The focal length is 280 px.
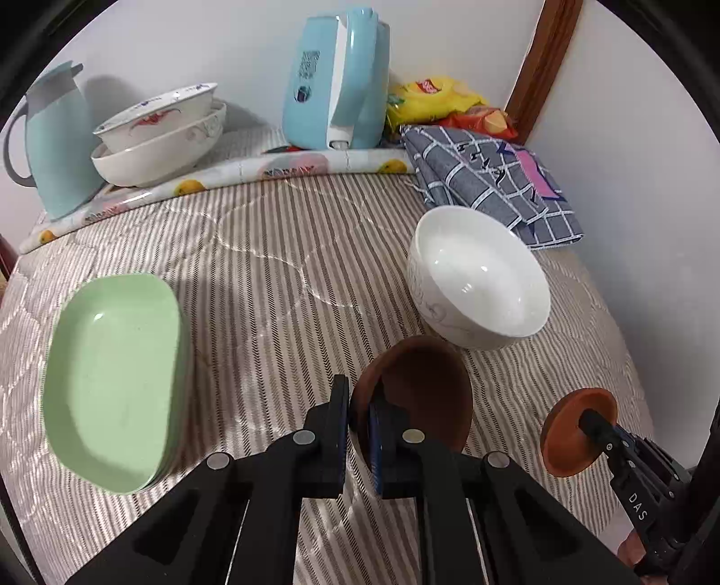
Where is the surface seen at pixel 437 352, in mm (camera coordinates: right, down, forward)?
(39, 18, 125)

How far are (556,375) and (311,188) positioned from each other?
0.328m

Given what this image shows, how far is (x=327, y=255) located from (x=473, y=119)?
0.340 metres

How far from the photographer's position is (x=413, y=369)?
136 mm

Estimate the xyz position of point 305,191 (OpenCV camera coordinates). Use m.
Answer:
(-0.055, -0.135, 0.283)

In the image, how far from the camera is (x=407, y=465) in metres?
0.070

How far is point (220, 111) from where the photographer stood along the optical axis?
0.236m

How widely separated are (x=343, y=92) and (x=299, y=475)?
302mm

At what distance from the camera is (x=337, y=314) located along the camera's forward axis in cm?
21.1

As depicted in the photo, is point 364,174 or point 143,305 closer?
point 143,305

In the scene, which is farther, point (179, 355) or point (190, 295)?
point (190, 295)

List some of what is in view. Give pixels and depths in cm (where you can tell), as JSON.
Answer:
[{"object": "folded checked cloth", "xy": [490, 179]}, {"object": "dark brown clay dish", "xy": [418, 386], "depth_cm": 13.7}, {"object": "pale blue jug", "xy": [54, 134]}, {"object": "white bowl", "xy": [481, 279], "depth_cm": 22.7}, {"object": "blue kettle", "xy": [338, 76]}]

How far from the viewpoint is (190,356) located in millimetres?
146

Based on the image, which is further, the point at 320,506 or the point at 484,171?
the point at 484,171

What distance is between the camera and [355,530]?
0.133 meters

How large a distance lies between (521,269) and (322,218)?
7.64 inches

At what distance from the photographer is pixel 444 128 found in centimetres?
28.8

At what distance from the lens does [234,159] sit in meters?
0.302
